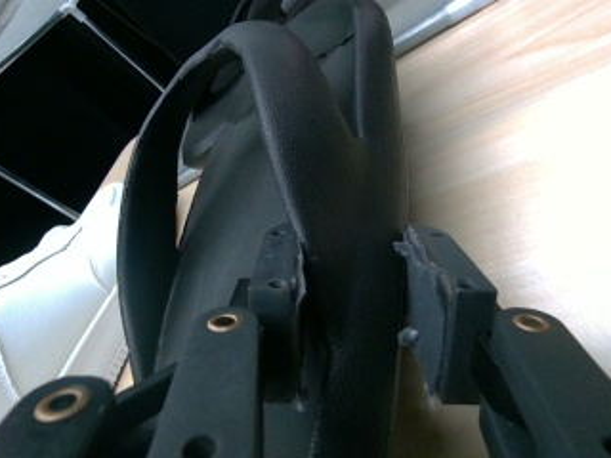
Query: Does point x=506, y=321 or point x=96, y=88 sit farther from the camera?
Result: Point x=96, y=88
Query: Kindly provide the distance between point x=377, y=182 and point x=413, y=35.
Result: About 7.4 inches
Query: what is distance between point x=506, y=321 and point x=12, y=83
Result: About 68.0 inches
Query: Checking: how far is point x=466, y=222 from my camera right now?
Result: About 6.2 inches
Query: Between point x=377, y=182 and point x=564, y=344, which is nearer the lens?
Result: Point x=564, y=344
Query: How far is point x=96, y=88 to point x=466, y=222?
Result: About 70.4 inches
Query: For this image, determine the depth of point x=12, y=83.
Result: About 54.6 inches
